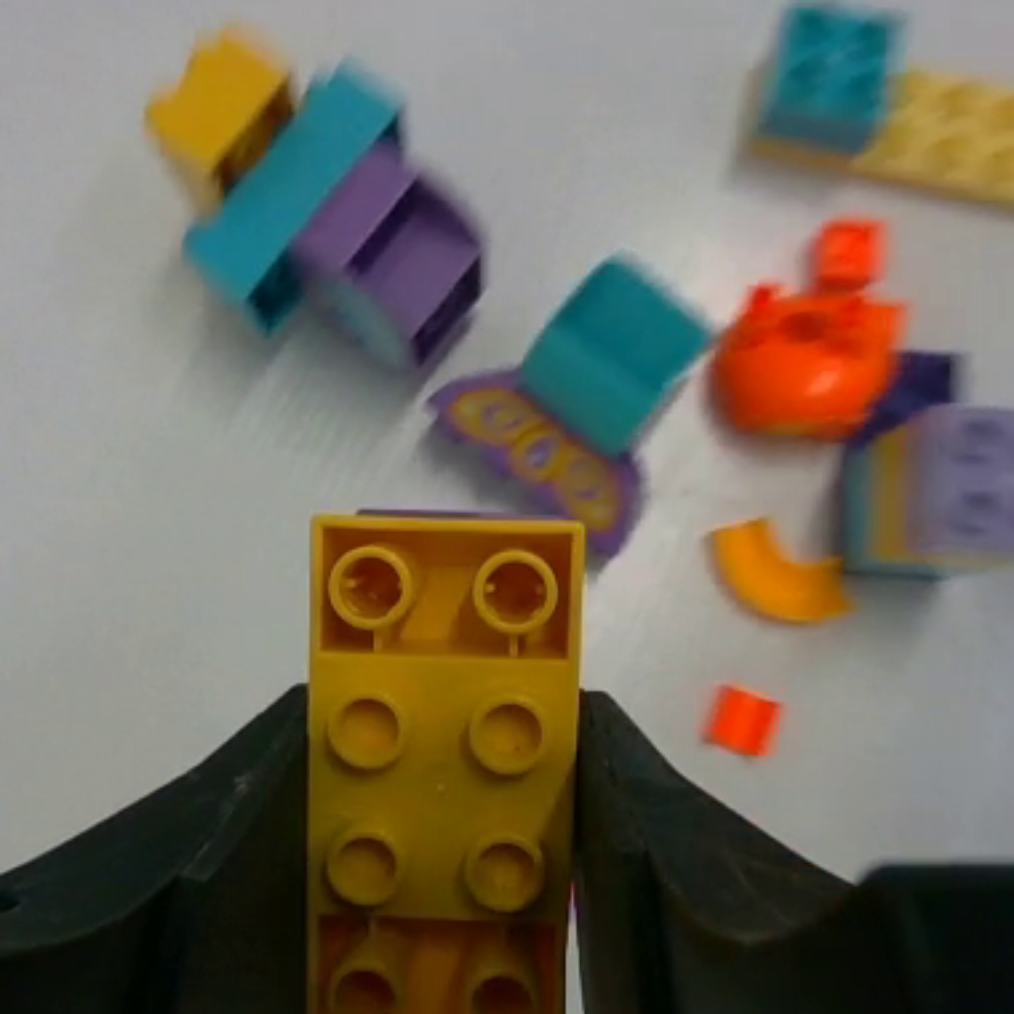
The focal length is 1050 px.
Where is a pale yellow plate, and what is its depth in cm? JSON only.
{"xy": [975, 137], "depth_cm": 29.6}
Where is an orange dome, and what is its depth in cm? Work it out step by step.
Pixel: (801, 358)
Edges: (798, 439), (810, 296)
Span in pixels = sqrt((810 - 798)^2 + (439 - 296)^2) = 144 px
Real span ≈ 3.9 cm
Distance from the camera = focal length * real span / span in pixels = 1050 * 3.9 / 144 = 28.4 cm
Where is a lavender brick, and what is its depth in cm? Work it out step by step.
Pixel: (975, 478)
Edges: (992, 409), (992, 553)
Span in pixels = 553 - 409 = 144 px
Real span ≈ 3.2 cm
Distance from the camera = focal length * real span / span in pixels = 1050 * 3.2 / 144 = 23.3 cm
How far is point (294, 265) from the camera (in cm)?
25.7
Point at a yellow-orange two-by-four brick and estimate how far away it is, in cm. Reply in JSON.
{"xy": [438, 772], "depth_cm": 12.2}
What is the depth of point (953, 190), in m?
0.298
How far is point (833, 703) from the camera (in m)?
0.290
